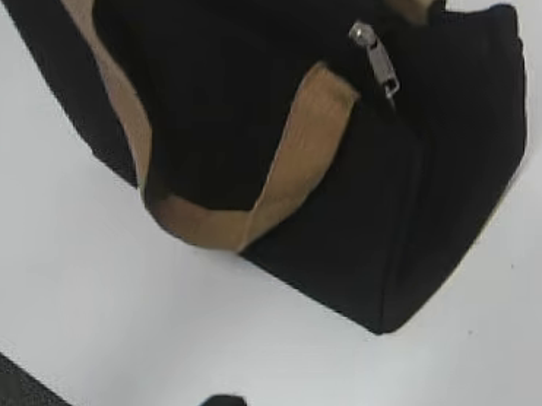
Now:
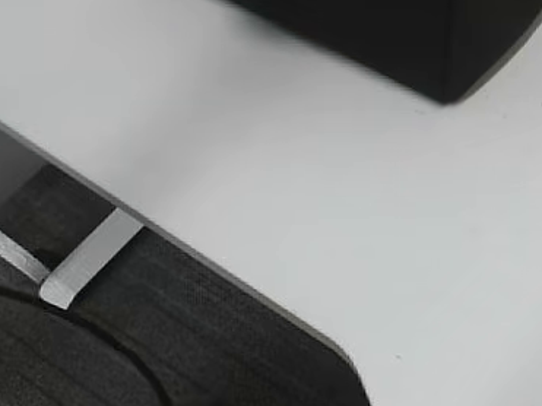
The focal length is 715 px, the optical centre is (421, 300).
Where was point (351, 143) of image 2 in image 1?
[301, 370]
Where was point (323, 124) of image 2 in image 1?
[277, 349]
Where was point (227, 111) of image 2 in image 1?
[191, 332]
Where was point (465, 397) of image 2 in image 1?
out of view
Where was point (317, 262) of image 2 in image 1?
out of view
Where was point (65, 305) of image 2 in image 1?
hidden
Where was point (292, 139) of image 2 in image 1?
[250, 364]
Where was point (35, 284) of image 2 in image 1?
hidden
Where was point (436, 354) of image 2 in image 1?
out of view
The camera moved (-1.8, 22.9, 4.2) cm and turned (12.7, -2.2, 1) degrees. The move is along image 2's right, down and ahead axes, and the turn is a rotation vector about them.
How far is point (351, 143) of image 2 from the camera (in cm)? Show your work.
In image 1: (301, 370)
Lens distortion: small
With the camera's turn undone = (301, 370) rotated by (-12.7, 2.2, -1) degrees = (327, 537)
Disparity in y = 537 - 143 = 394 px
Pixels from centre = 537 - 300 = 237 px
Depth = (focal length * move down - pixels from centre * move ahead) / disparity = (715 * 22.9 - 237 * 4.2) / 394 = (16373.5 - 995.4) / 394 = 15378.1 / 394 = 39.0 cm
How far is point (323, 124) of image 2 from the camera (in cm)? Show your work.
In image 1: (277, 349)
Lens distortion: small
With the camera's turn undone = (277, 349) rotated by (-12.7, 2.2, -1) degrees = (302, 515)
Disparity in y = 515 - 124 = 391 px
Pixels from centre = 515 - 300 = 215 px
Depth = (focal length * move down - pixels from centre * move ahead) / disparity = (715 * 22.9 - 215 * 4.2) / 391 = (16373.5 - 903) / 391 = 15470.5 / 391 = 39.6 cm
